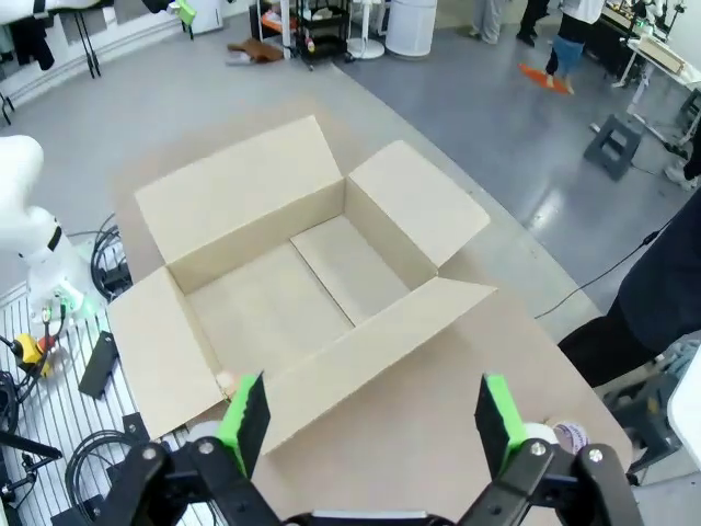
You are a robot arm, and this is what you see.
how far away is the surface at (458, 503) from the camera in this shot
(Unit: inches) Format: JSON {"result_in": 19.1}
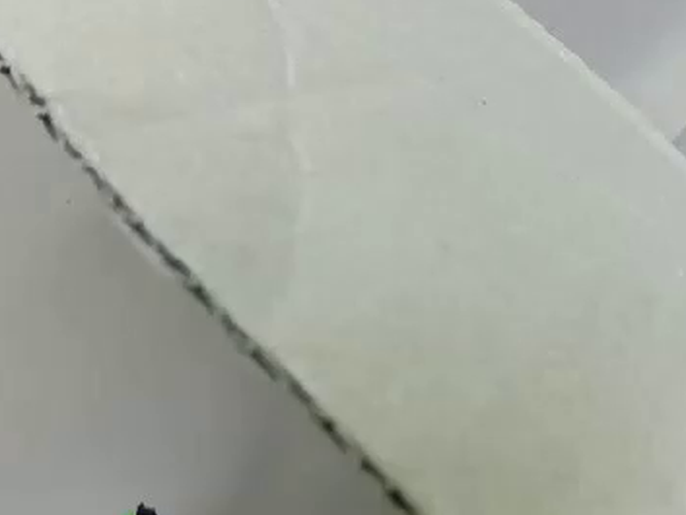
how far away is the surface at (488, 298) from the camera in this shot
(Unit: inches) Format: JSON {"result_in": 3.3}
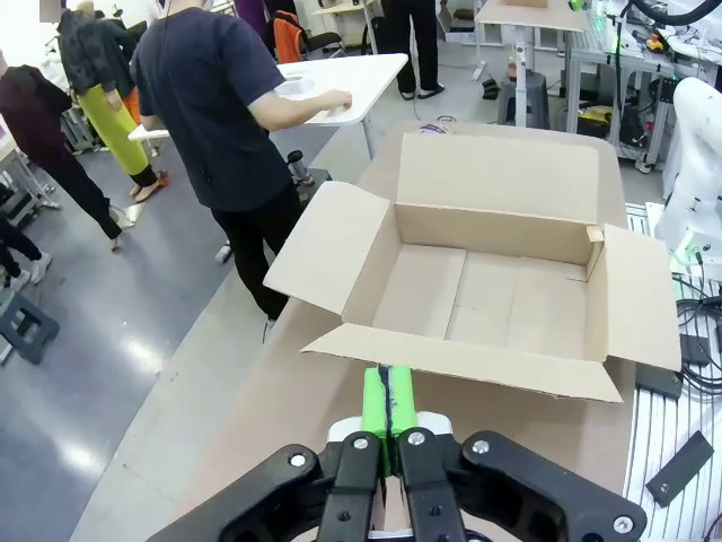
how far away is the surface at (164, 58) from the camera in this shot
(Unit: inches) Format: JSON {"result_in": 33.6}
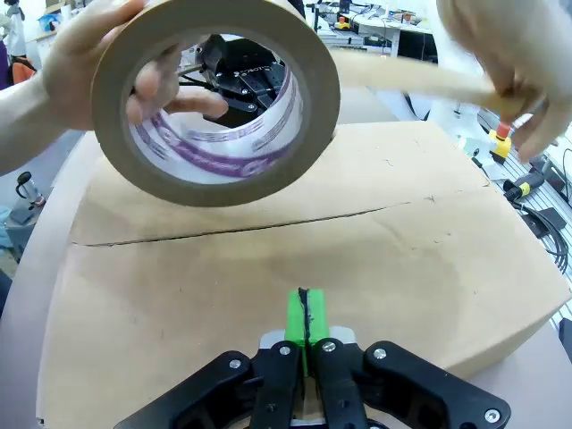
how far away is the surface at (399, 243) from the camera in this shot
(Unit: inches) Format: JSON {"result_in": 7.9}
